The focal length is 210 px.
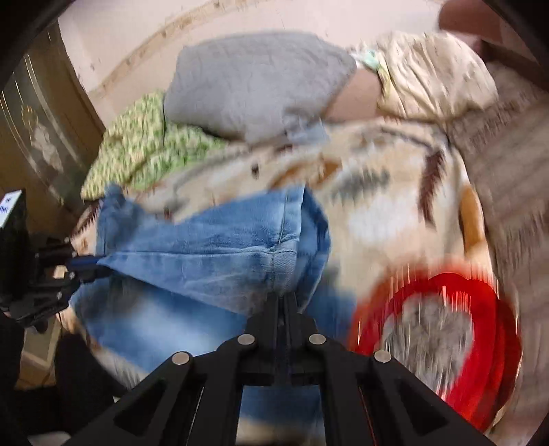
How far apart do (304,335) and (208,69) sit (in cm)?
69.8

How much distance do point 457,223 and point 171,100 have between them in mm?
826

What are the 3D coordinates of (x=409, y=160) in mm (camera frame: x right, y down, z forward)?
(262, -162, 337)

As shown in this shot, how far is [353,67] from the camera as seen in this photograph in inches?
15.74

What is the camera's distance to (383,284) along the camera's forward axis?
22.2cm

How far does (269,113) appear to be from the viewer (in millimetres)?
421

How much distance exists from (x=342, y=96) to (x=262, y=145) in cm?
26.6

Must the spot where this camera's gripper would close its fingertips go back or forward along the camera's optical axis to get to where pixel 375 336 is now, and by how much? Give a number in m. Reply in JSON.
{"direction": "forward", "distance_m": 0.060}

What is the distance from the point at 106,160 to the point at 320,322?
0.891 meters

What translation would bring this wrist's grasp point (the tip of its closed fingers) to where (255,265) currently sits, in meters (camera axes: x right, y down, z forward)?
(-0.015, -0.022, 0.001)

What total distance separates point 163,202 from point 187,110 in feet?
0.991

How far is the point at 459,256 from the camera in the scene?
0.602ft

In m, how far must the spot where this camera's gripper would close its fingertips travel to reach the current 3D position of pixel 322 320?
0.113

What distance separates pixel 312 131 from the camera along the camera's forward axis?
0.471m

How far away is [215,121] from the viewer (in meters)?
0.485

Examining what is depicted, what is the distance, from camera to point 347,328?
0.672 ft

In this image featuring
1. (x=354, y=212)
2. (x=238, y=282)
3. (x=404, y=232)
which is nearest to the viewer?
(x=238, y=282)

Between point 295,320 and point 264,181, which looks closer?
point 295,320

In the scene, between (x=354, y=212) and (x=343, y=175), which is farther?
(x=343, y=175)

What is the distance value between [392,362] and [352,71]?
635 mm

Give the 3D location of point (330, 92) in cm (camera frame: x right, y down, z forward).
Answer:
(13.5, -38.3, 43.1)

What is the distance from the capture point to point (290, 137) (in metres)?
0.467

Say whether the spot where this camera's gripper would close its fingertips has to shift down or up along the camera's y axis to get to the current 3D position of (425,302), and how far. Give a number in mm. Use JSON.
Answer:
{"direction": "down", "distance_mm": 30}

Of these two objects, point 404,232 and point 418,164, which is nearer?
point 404,232

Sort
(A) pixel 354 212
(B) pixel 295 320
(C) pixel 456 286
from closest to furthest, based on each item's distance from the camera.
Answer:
(B) pixel 295 320
(C) pixel 456 286
(A) pixel 354 212

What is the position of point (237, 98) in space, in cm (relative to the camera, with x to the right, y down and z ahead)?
(-9.9, -35.4, 43.1)
